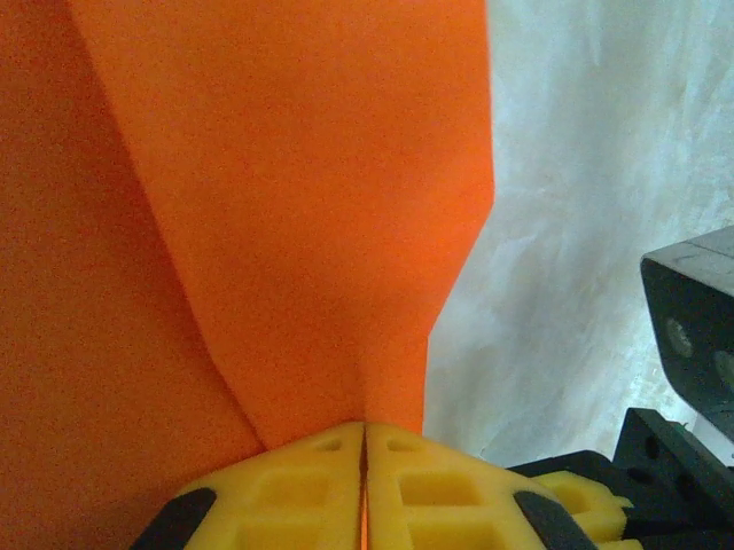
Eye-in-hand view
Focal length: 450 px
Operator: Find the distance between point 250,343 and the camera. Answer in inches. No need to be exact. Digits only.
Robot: 3
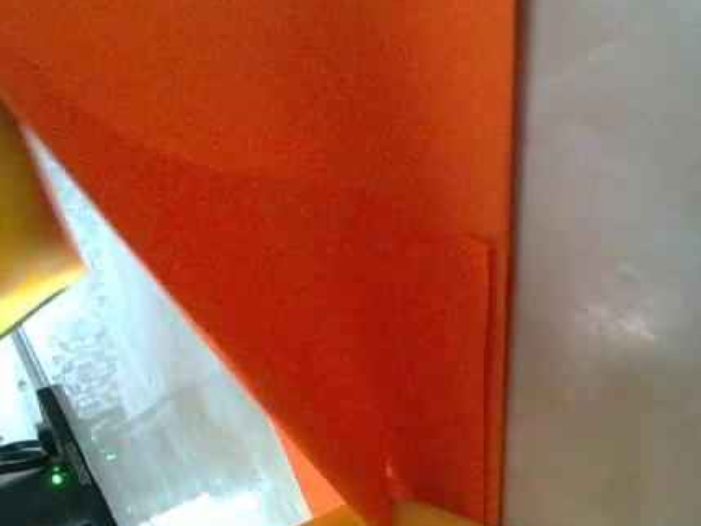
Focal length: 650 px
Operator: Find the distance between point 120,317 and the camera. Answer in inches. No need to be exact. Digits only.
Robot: 9
